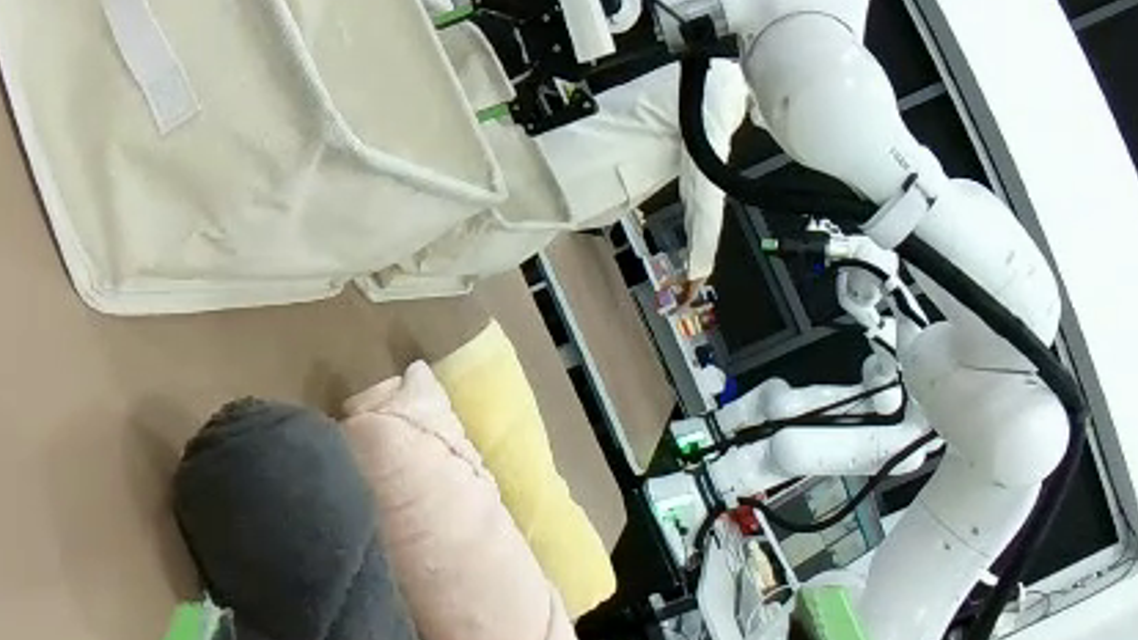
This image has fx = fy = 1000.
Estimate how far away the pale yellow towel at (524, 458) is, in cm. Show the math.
Real span ≈ 20.5 cm
Edges: (465, 345), (599, 600)
Span in pixels = √((599 - 465)² + (600 - 345)²) = 288 px
Distance = focal length × real span / span in pixels = 1000 × 20.5 / 288 = 71.2 cm
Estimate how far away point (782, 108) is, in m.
0.69
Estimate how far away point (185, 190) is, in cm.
38.6
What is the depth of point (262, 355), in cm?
52.6
